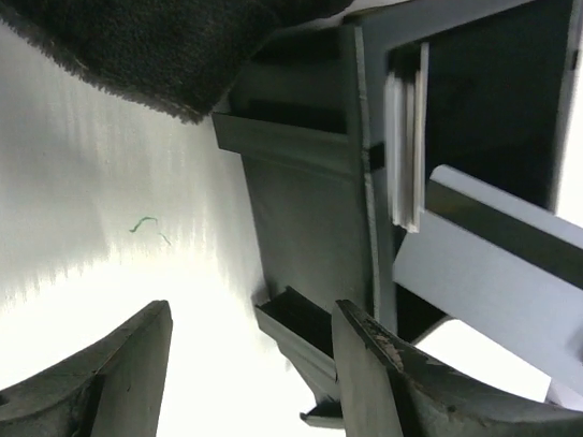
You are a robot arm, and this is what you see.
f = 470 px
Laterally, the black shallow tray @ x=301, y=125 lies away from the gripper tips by 15 millimeters right.
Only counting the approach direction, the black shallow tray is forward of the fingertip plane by 32 millimeters.
